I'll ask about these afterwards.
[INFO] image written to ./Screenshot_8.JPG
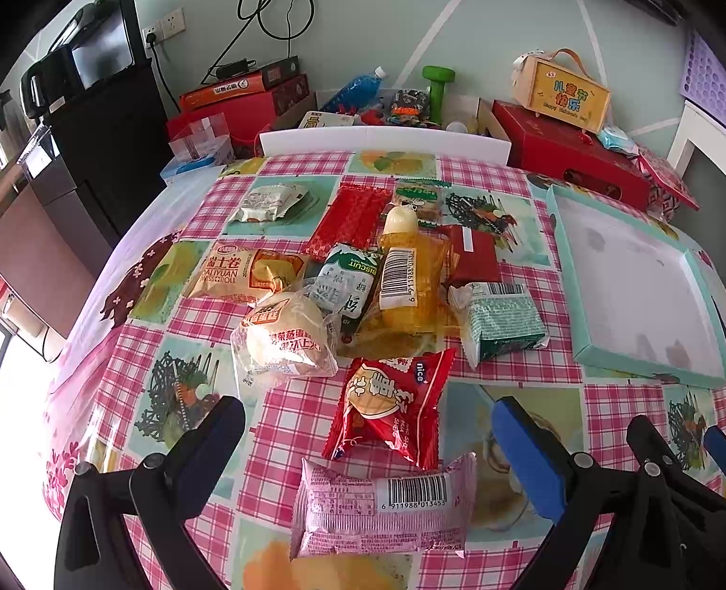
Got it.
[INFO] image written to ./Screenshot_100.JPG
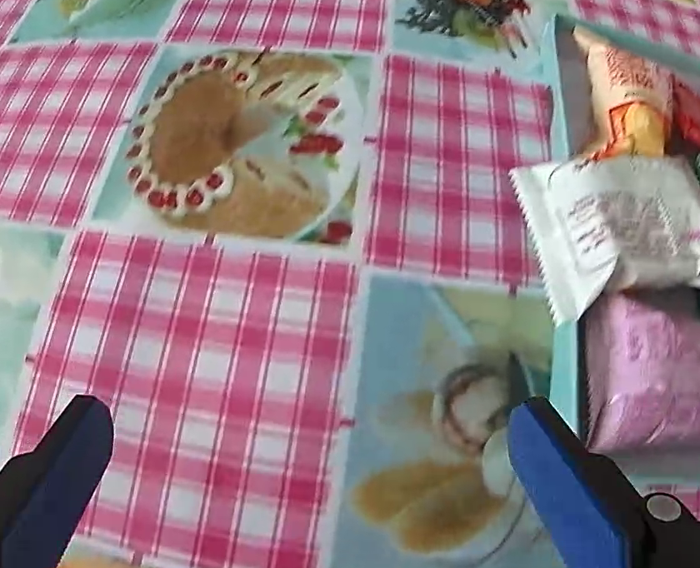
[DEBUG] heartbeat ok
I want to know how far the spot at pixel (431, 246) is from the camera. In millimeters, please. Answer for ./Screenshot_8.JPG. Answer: 220 mm.
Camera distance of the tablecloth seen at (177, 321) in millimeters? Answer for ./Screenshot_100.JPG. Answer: Somewhere near 189 mm.
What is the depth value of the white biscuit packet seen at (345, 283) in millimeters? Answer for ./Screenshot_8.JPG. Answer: The camera is 218 mm from the white biscuit packet seen at (345, 283).
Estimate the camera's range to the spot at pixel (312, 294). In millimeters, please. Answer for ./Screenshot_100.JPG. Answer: 196 mm or so.
